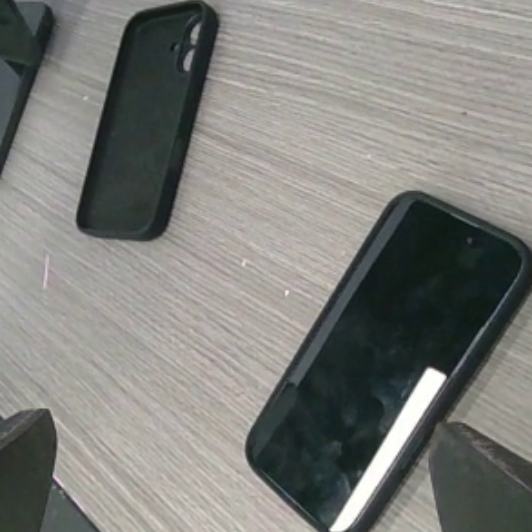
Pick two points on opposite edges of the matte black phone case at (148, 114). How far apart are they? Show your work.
True size ≈ 15.3 cm
Edges: (117, 237), (177, 3)
Size in the image = sqrt((177 - 117)^2 + (237 - 3)^2) = 242 px
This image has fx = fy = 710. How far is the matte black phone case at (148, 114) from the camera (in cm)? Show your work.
Depth = focal length * true size / size in the image = 710 * 15.3 / 242 = 44.9 cm
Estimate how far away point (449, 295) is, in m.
0.30
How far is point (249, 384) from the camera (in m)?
0.36
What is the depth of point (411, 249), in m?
0.31
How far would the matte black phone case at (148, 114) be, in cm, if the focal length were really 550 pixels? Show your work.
Depth = focal length * true size / size in the image = 550 * 15.3 / 242 = 34.8 cm
